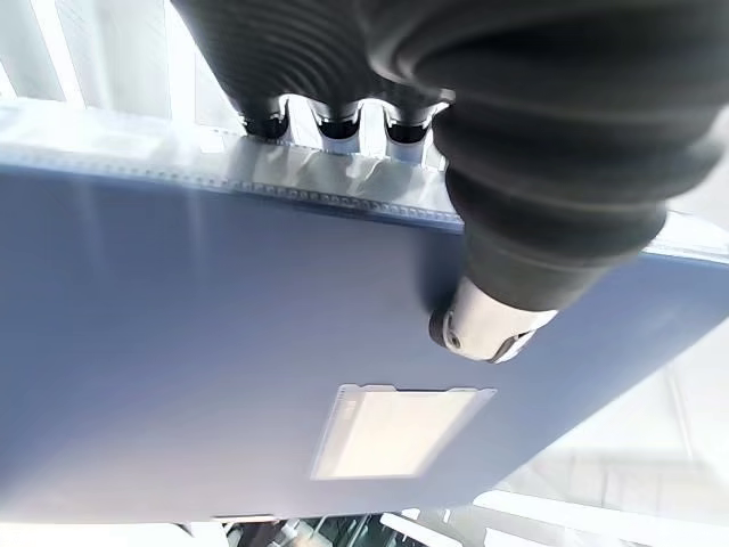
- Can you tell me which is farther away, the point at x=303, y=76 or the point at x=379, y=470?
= point at x=379, y=470
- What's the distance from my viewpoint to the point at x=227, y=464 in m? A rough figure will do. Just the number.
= 0.20
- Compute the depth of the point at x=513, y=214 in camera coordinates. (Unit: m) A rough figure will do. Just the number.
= 0.07
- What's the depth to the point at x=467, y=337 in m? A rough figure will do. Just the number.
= 0.11
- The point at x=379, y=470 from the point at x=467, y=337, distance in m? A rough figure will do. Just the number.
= 0.15
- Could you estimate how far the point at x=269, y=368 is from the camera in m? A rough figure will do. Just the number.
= 0.14
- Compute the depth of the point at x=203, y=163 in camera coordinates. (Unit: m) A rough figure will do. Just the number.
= 0.09
